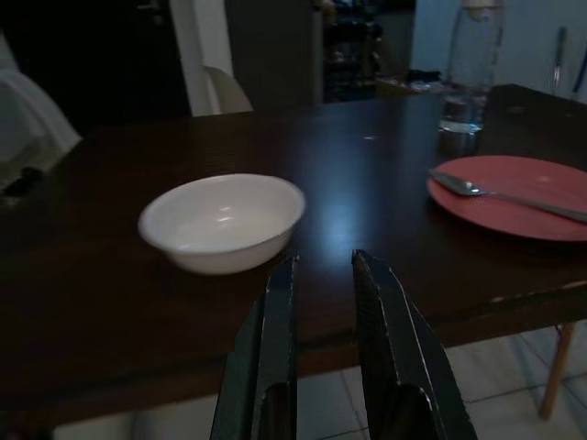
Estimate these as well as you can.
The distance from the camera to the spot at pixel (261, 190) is 39.3 cm.
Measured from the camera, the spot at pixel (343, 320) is 28.3 cm away.
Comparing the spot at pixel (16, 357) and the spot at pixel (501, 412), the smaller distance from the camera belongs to the spot at pixel (16, 357).
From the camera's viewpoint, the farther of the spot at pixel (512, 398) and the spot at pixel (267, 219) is the spot at pixel (512, 398).
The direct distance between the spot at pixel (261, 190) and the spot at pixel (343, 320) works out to 17.0 cm.
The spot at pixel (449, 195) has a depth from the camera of 42.5 cm.
